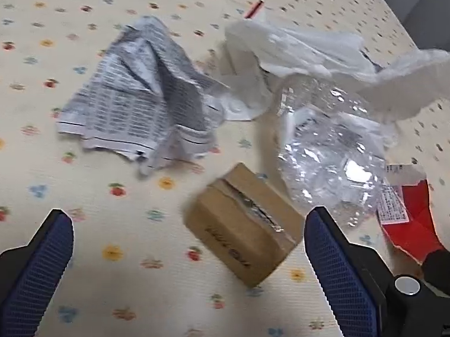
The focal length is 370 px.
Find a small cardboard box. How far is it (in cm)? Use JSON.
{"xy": [241, 218], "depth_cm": 14.5}
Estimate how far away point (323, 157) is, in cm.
18.7
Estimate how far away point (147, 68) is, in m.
0.156
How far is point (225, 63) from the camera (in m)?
0.260
